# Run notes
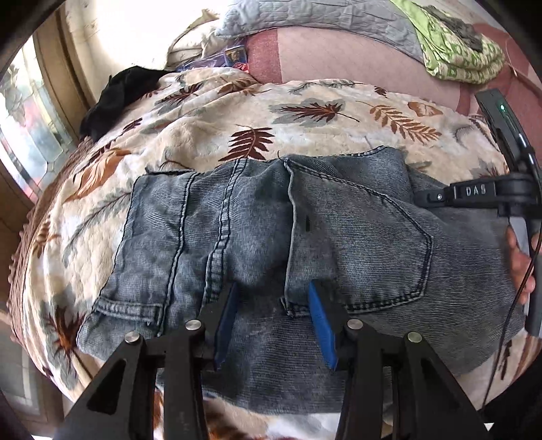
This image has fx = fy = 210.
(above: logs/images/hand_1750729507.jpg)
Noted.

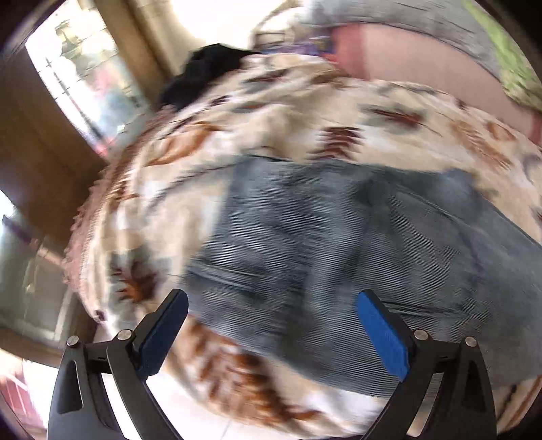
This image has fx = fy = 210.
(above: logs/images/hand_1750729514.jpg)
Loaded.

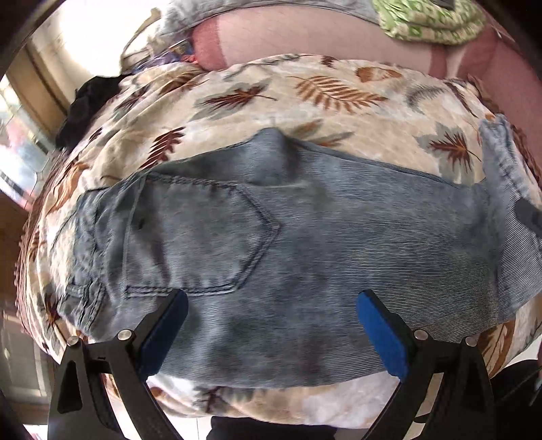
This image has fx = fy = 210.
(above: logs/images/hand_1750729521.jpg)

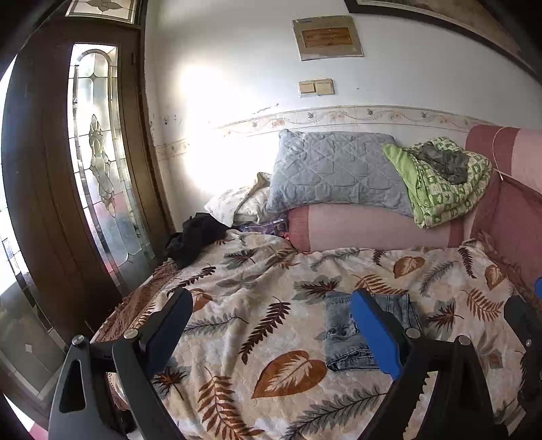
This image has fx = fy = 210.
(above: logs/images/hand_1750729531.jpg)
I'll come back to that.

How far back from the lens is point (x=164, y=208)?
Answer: That's 49.7 in.
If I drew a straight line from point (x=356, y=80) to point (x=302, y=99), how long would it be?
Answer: Best guess: 11.8 in.
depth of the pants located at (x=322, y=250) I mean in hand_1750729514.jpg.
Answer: Looks like 5.6 in.
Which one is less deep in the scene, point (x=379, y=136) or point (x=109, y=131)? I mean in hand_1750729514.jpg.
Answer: That's point (x=379, y=136).
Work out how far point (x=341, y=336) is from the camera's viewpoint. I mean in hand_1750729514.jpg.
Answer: Point (x=341, y=336) sits about 4.8 in away.
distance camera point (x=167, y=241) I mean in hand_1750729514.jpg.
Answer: Estimated at 9.1 in.
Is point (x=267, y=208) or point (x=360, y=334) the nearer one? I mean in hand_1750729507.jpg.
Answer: Point (x=360, y=334) is nearer.
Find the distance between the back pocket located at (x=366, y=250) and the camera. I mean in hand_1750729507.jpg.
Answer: Roughly 5.0 in from the viewpoint.
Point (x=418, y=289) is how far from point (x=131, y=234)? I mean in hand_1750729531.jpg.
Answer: About 54.1 in apart.
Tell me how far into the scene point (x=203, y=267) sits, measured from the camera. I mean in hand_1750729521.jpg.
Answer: It's 5.9 in away.
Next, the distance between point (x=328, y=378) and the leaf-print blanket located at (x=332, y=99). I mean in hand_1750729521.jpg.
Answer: Approximately 14.4 in.
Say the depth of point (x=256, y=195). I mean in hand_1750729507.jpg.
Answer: It's 5.1 in away.
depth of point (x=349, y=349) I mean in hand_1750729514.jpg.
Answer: It's 4.6 in away.
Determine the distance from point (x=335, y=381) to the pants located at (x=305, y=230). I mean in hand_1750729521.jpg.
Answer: Somewhere around 4.5 in.
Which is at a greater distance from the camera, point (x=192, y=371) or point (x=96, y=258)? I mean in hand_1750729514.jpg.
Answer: Point (x=96, y=258).
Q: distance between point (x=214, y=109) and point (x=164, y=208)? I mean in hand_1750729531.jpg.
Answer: Around 28.3 in, point to point.
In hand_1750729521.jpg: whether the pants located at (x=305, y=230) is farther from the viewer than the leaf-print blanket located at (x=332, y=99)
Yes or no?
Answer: No
